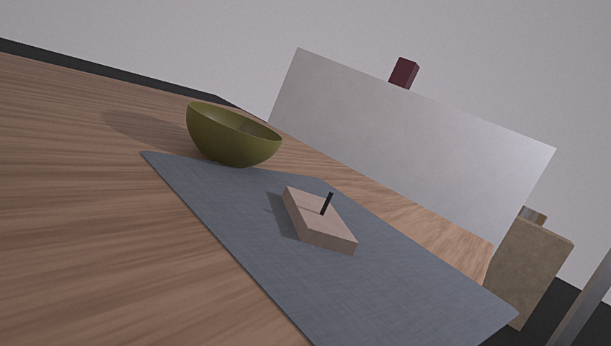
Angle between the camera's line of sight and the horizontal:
13°
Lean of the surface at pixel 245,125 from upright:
12°
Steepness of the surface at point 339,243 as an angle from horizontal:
90°
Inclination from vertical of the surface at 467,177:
0°
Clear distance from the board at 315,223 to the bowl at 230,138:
45 mm
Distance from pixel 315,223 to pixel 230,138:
129 mm
